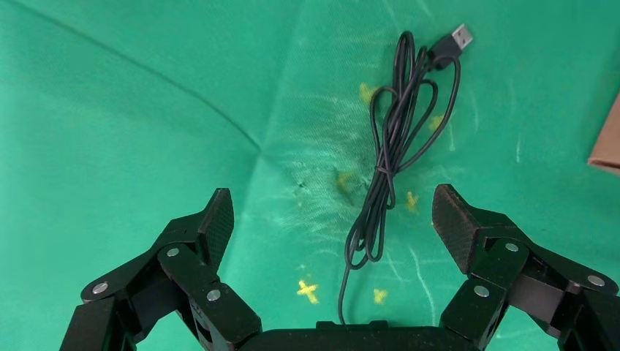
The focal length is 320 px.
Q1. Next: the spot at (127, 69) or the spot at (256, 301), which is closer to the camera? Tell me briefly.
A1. The spot at (127, 69) is nearer the lens.

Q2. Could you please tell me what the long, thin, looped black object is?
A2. It is a bundled black cable with a USB plug on its end.

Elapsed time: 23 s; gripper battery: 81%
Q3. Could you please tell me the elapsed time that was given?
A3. 23 s

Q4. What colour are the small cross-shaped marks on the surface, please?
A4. Yellow

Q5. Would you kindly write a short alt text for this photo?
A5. A robot gripper's open black jaws face a coiled USB cable lying on a green surface with yellow marks.

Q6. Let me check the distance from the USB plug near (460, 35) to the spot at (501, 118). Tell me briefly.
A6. Around 0.070 meters, point to point.

